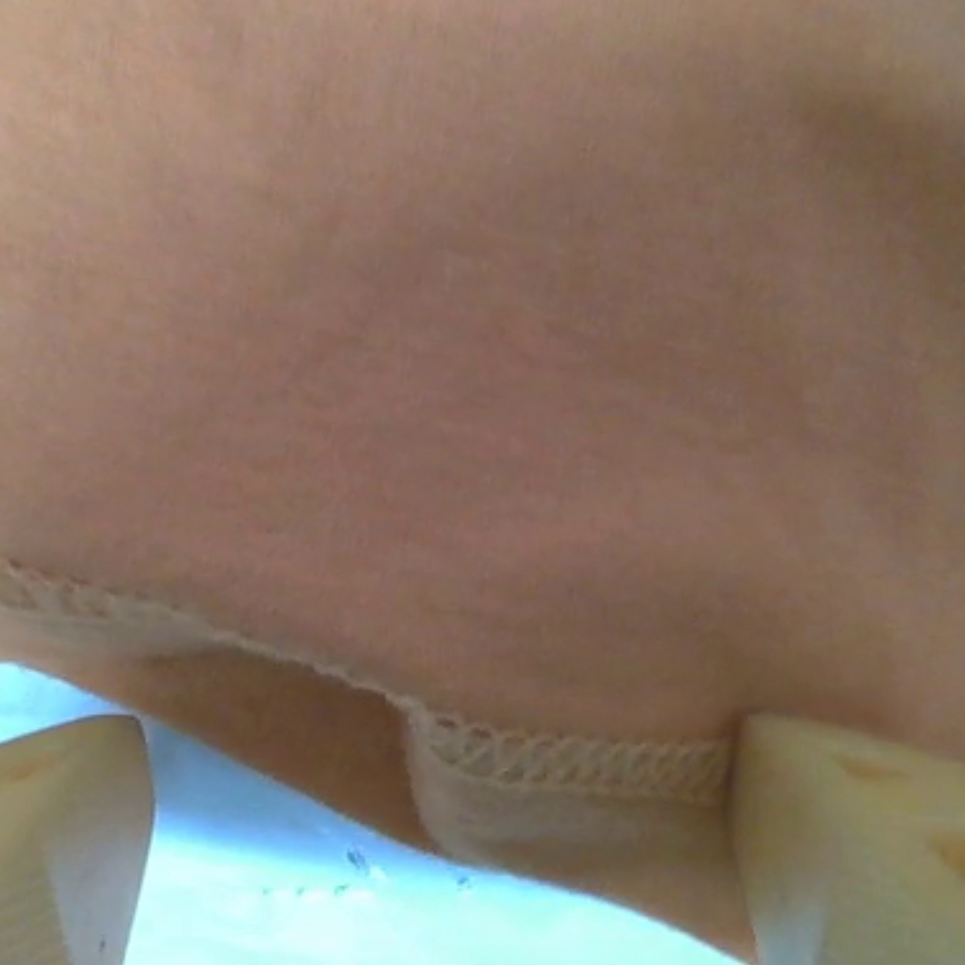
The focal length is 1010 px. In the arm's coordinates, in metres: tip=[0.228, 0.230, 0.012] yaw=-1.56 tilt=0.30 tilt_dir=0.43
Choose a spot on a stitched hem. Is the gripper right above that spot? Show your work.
Stitched hem: pixel (565, 754)
Where the gripper would land: (443, 765)
Gap right in the picture ≈ 0.011 m
Gap up in the picture ≈ 0.003 m
Picture right, in the arm's axes = (cos(yaw), sin(yaw)) = (cos(-1.56), sin(-1.56)) = (0.011, -1.000)
Picture up, in the arm's axes = (-sin(yaw), cos(yaw)) = (1.000, 0.011)
Move = gap right × picture right + gap up × picture up = 0.011 × (0.011, -1.000) + 0.003 × (1.000, 0.011) = (0.003, -0.011) m
Target = tip + move = (0.228, 0.230) + (0.003, -0.011) = (0.231, 0.219) m
Length of the move = √(0.003² + (-0.011)²) = 0.011 m
Lined up (within 0.02 m)? 0.011 < 0.02, so yes
